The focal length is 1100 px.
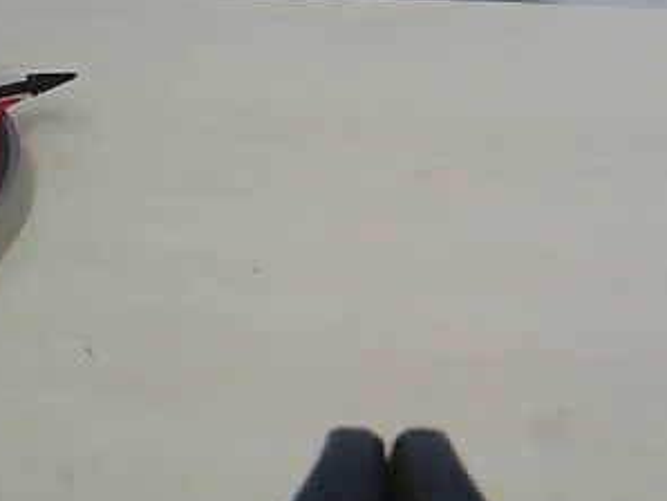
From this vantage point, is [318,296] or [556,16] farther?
[556,16]

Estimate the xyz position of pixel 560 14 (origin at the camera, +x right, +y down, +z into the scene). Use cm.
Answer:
(14.3, -14.9, 69.2)

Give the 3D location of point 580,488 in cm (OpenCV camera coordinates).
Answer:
(8.1, 7.8, 36.0)

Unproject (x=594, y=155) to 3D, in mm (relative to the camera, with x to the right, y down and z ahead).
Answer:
(129, -47, 543)

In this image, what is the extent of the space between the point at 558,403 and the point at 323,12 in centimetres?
37.3

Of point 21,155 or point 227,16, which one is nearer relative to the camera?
point 21,155

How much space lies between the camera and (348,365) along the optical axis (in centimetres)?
41.0

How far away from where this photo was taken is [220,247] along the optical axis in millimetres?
475

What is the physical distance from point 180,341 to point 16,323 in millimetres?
65

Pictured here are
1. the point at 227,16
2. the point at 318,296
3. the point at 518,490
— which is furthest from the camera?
the point at 227,16

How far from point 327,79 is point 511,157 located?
0.13 meters

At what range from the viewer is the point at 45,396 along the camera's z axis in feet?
1.30

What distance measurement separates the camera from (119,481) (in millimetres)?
362

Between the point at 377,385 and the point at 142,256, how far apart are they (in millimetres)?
127

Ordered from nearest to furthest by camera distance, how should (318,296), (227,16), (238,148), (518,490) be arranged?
1. (518,490)
2. (318,296)
3. (238,148)
4. (227,16)

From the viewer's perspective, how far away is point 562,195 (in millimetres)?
511

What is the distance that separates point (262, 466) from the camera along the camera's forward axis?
1.206 feet

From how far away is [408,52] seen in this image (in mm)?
645

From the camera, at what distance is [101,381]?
1.322ft

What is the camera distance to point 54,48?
2.113ft

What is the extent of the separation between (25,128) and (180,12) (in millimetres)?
166

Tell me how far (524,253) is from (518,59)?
202 mm

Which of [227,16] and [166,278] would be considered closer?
[166,278]
